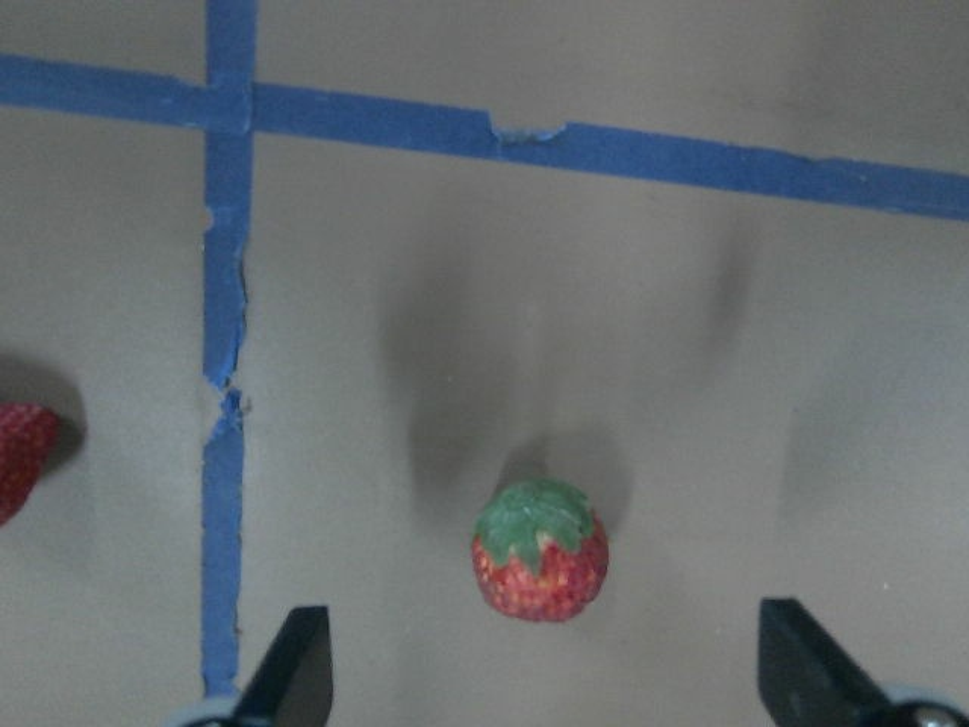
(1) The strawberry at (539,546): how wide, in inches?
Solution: ~1.2 in.
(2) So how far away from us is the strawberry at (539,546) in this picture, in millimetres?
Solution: ~152 mm.
